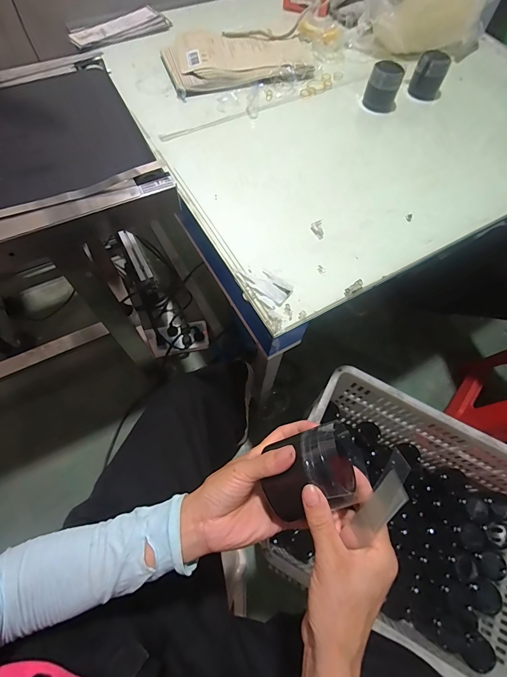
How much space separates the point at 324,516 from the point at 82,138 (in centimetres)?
60.7

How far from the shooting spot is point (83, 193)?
476 millimetres

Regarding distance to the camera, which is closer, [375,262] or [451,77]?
[375,262]

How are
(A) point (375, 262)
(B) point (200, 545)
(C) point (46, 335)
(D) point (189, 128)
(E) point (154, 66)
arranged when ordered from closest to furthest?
(B) point (200, 545)
(A) point (375, 262)
(D) point (189, 128)
(E) point (154, 66)
(C) point (46, 335)

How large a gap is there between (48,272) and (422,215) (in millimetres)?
1149

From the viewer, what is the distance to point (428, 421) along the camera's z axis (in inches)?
29.32

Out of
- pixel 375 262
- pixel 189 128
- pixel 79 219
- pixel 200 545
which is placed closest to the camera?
pixel 200 545

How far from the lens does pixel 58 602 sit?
28.4cm

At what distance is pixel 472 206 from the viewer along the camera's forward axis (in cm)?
62.0

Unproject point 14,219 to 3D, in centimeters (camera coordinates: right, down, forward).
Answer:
(-32.6, -16.3, 45.4)

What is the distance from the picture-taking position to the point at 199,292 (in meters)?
1.144

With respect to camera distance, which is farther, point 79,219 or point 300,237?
point 300,237

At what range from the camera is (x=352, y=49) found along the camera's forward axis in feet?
2.609

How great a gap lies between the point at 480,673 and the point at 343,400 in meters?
0.610

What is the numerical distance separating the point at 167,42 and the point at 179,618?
3.643 feet

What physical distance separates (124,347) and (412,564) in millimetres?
957

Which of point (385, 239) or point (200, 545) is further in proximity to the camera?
point (385, 239)

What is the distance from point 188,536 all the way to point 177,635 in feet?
0.625

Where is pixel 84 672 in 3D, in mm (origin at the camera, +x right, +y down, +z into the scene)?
(-148, 292, 291)

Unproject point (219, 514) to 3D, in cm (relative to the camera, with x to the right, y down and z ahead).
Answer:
(-2.9, 14.9, 28.1)

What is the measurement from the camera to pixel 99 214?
1.561 feet

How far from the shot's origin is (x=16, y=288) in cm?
111.9

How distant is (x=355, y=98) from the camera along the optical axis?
0.733 m
